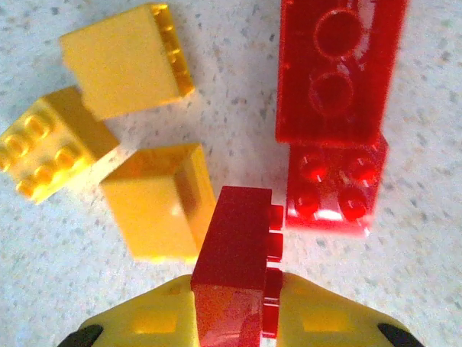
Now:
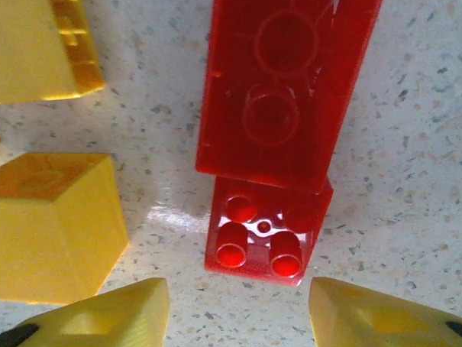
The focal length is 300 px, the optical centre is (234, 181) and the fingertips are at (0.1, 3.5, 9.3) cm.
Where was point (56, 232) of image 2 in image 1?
[176, 199]
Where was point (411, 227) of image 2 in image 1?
out of view
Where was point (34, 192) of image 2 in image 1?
[156, 171]
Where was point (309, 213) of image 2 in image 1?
[371, 167]
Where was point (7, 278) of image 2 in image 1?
[140, 239]
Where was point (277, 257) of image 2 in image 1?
[346, 206]
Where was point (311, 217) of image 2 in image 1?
[373, 170]
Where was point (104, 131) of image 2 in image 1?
[195, 124]
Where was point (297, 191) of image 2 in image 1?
[357, 149]
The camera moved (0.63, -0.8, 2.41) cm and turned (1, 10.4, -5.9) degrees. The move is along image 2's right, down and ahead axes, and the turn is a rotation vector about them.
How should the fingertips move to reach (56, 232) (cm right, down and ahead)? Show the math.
In image 1: (176, 199)
Lens distortion: small
Corrected for the turn = (176, 199) rotated by (-1, -10.4, 5.9) degrees = (115, 196)
Shift in x = 115 - 56 = 59 px
Pixels from centre = 115 - 234 = -119 px
Depth = (focal length × move right - pixels from centre × move ahead) / shift = (300 × 0.63 - (-119) × 2.41) / 59 = (189 - (-286.79)) / 59 = 475.79 / 59 = 8.1 cm
Right of the camera = (x - centre x) × depth / focal length = (56 - 234) × 8.1 / 300 = -4.8 cm
Down from the camera = (y - centre y) × depth / focal length = (232 - 181) × 8.1 / 300 = 1.4 cm
Offset = (right, down, depth) - fingertips = (-4.8, 1.4, 8.1) - (0.1, 3.5, 9.3) = (-4.9, -2.1, -1.2) cm
Between the fingers? no
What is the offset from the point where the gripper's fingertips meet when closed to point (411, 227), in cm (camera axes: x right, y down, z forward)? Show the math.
In image 1: out of view, so can't triangulate
Estimated depth ≈ 10.2 cm
Right of the camera = (x - centre x) × depth / focal length = (411 - 234) × 10.2 / 300 = 6.0 cm
Down from the camera = (y - centre y) × depth / focal length = (227 - 181) × 10.2 / 300 = 1.6 cm
Offset = (right, down, depth) - fingertips = (6.0, 1.6, 10.2) - (0.1, 3.5, 9.3) = (5.9, -1.9, 0.9) cm
Between the fingers? no
